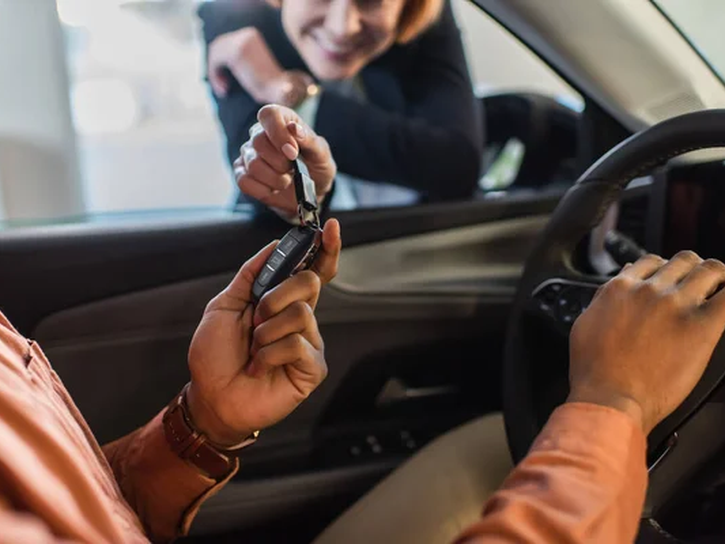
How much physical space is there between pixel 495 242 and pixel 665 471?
2.14ft

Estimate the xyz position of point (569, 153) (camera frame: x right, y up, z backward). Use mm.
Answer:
(434, 250, -1628)

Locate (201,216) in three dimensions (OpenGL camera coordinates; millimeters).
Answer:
(-271, 93, -1298)

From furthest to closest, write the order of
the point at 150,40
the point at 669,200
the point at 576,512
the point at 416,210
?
1. the point at 150,40
2. the point at 416,210
3. the point at 669,200
4. the point at 576,512

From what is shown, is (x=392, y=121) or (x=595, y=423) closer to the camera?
(x=595, y=423)

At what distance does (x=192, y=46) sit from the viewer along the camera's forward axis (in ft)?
5.88

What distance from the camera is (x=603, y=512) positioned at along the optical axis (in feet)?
1.90

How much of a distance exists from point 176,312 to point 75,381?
0.63 feet

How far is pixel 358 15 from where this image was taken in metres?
1.41

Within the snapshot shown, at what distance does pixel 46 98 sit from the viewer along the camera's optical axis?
1.89 metres

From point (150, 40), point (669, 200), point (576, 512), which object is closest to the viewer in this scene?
point (576, 512)

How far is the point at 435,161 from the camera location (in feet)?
4.65

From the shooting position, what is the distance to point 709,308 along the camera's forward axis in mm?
668

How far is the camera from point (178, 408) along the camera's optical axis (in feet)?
3.03

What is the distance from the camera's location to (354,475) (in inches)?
51.9

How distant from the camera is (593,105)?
1313 mm

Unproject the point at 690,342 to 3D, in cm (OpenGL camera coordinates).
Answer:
(28, -6, -65)

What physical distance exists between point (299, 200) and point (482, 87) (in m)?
1.03

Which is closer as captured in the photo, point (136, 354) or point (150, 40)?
point (136, 354)

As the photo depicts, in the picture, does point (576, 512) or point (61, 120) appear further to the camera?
point (61, 120)

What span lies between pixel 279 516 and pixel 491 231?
0.63 meters

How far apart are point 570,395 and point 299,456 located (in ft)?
2.49

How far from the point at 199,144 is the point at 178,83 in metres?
0.17
